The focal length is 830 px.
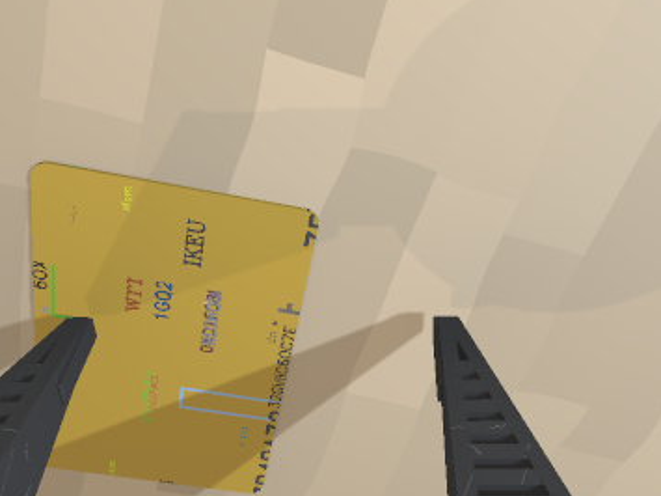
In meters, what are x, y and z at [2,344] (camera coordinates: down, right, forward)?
(0.021, -0.070, 0.186)

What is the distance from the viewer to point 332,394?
7.53 inches

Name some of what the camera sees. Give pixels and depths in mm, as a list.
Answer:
- card (170, 321): 179 mm

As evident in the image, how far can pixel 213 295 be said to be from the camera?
17.5cm

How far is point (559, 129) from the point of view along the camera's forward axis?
0.491 feet

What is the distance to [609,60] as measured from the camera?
14.1 centimetres

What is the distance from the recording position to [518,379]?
18.6 cm

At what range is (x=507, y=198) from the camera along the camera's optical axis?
0.159 m

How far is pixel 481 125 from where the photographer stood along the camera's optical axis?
0.492 ft

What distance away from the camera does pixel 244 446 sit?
201mm

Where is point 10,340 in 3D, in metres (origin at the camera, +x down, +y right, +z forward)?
(0.020, -0.068, 0.185)
